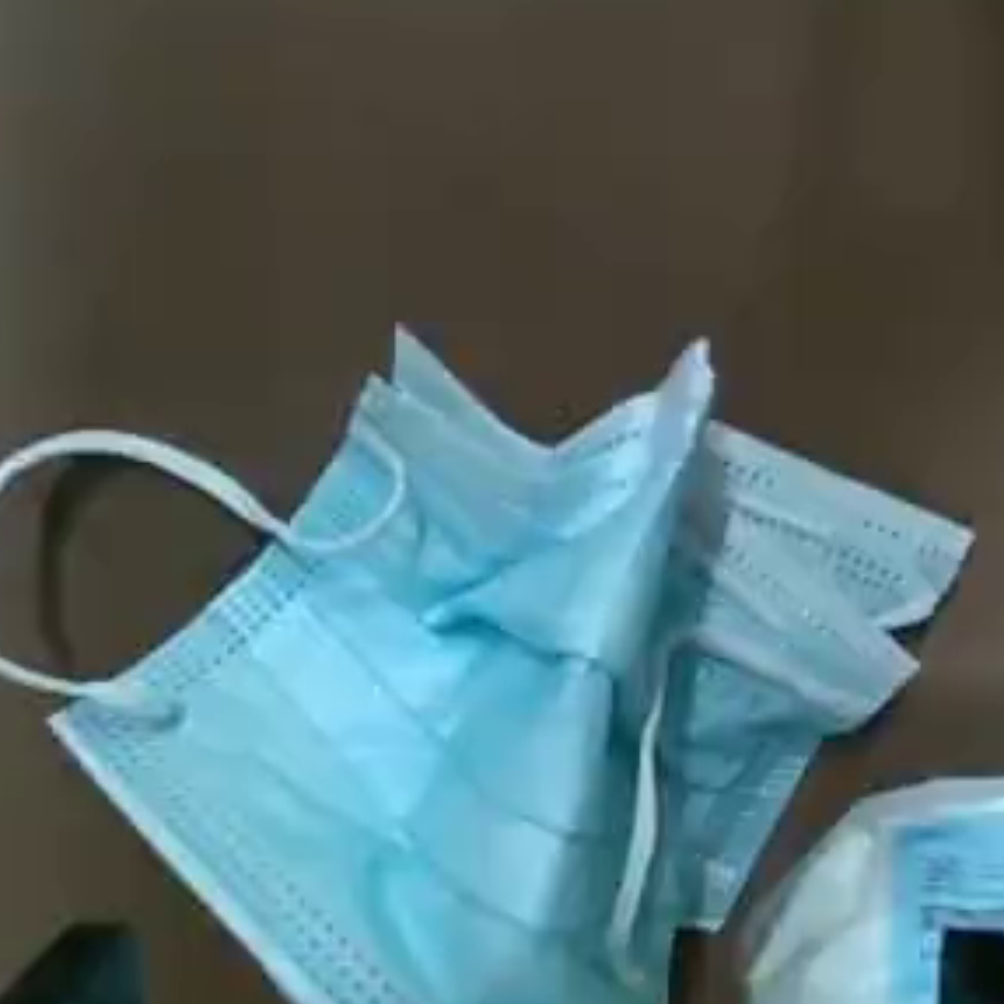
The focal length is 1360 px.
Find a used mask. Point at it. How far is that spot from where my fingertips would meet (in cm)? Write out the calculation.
Where the fingertips would meet: pixel (546, 949), depth ~ 15.6 cm
Used mask: pixel (512, 739), depth ~ 18.6 cm
Forward = object depth - fingertip depth = 18.6 - 15.6 = 3.0 cm
Right of the fingertips ~ -0.6 cm
Down from the fingertips ~ -1.9 cm
Distance = sqrt(forward**2 + right**2 + down**2) = sqrt(3.0**2 + (-0.6)**2 + (-1.9)**2) = 3.6 cm
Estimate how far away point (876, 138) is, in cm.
20.7
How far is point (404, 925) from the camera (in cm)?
17.8
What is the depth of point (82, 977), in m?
0.13
